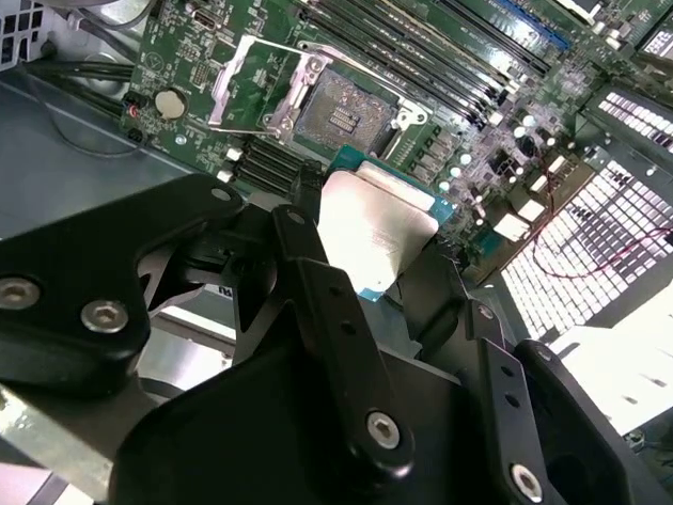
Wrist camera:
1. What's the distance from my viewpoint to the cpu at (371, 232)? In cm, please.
14.8 centimeters.
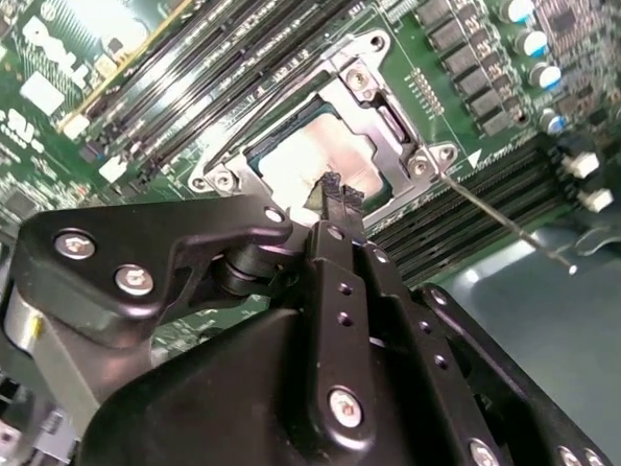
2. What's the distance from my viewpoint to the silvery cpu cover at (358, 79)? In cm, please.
15.7 centimeters.
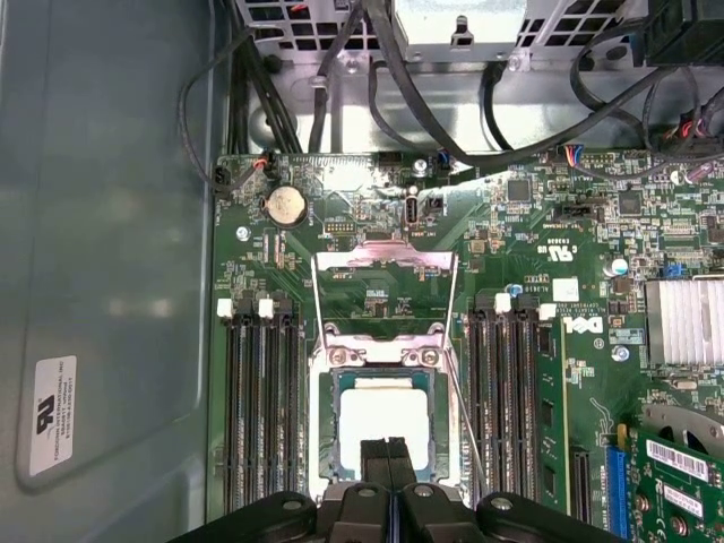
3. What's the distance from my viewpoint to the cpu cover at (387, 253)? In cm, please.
23.5 centimeters.
